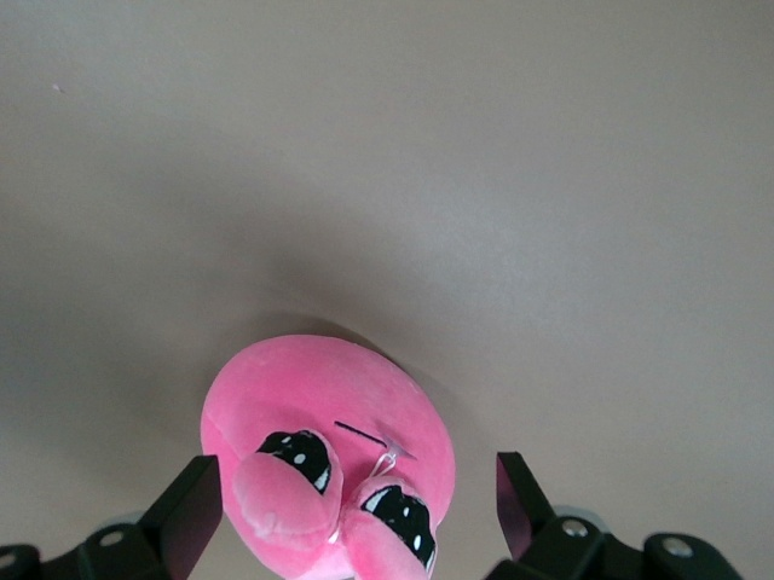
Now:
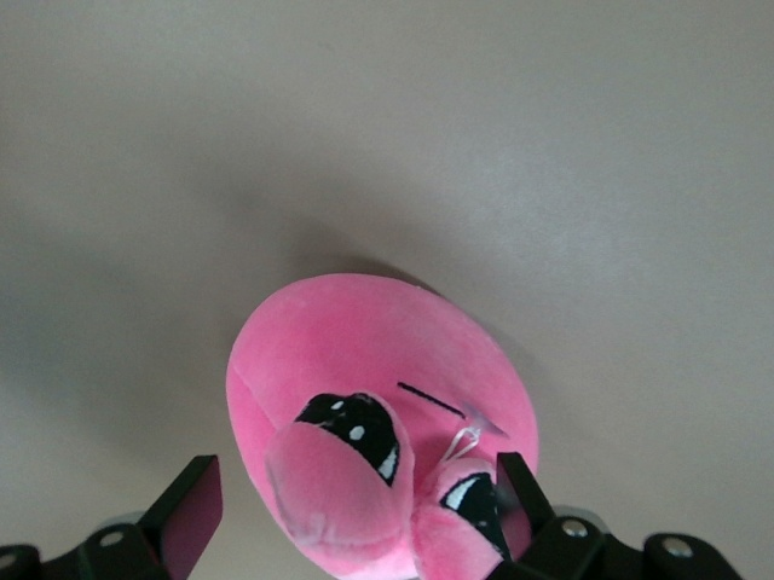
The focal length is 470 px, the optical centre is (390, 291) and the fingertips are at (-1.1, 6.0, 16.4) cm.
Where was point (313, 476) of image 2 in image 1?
[267, 489]
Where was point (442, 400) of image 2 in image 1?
[368, 433]
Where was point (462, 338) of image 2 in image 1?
[388, 385]
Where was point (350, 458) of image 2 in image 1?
[294, 476]
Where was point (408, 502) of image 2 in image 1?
[335, 506]
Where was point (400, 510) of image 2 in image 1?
[329, 511]
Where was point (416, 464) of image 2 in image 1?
[345, 480]
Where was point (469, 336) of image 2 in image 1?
[394, 383]
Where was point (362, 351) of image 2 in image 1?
[307, 398]
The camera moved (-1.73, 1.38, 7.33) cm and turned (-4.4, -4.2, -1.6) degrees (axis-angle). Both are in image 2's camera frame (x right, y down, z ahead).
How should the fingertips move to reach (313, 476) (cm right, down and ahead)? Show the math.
Same point in image 1: (267, 489)
Lens distortion: small
Corrected for the turn = (267, 489) rotated by (4.4, 4.2, 1.6) degrees = (301, 442)
Disparity in y = 442 − 476 = -34 px
Pixels from centre = 442 − 291 = 151 px
Depth = (focal length × move down − pixels from centre × move ahead) / disparity = (470 × 1.38 − 151 × 7.33) / (-34) = (648.6 − 1106.83) / (-34) = -458.23 / (-34) = 13.5 cm
Right of the camera = (x − centre x) × depth / focal length = (313 − 390) × 13.5 / 470 = -2.2 cm
Down from the camera = (y − centre y) × depth / focal length = (476 − 291) × 13.5 / 470 = 5.3 cm
Offset = (right, down, depth) − fingertips = (-2.2, 5.3, 13.5) − (-1.1, 6.0, 16.4) = (-1.1, -0.7, -2.9) cm
Between the fingers? maybe
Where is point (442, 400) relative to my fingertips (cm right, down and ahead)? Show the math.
Same point in image 1: (368, 433)
Lens distortion: small
Corrected for the turn = (368, 433) rotated by (4.4, 4.2, 1.6) degrees = (399, 394)
Disparity in x = 399 − 442 = -43 px
Pixels from centre = 399 − 390 = 9 px
Depth = (focal length × move right − pixels from centre × move ahead) / disparity = (470 × (-1.73) − 9 × 7.33) / (-43) = (-813.1 − 65.97) / (-43) = -879.07 / (-43) = 20.4 cm
Right of the camera = (x − centre x) × depth / focal length = (442 − 390) × 20.4 / 470 = 2.3 cm
Down from the camera = (y − centre y) × depth / focal length = (400 − 291) × 20.4 / 470 = 4.7 cm
Offset = (right, down, depth) − fingertips = (2.3, 4.7, 20.4) − (-1.1, 6.0, 16.4) = (3.4, -1.3, 4.0) cm
Between the fingers? no
